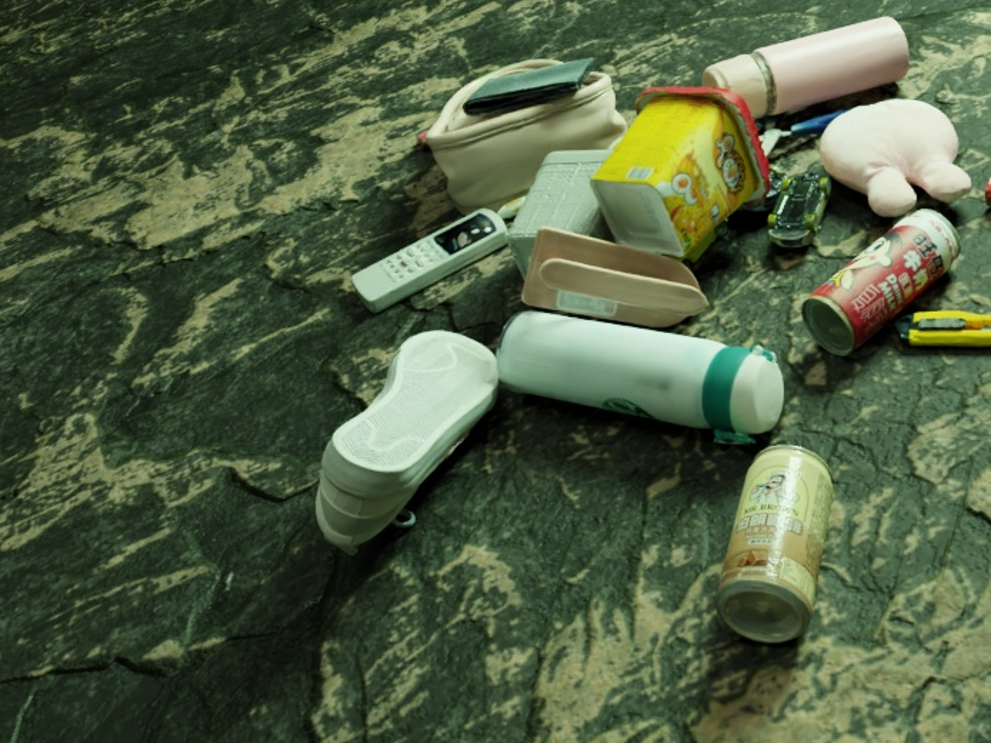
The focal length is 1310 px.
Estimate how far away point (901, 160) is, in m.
1.118
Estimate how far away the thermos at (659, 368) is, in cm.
98.2
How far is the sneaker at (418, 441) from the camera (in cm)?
98.5
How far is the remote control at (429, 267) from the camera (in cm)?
122.8
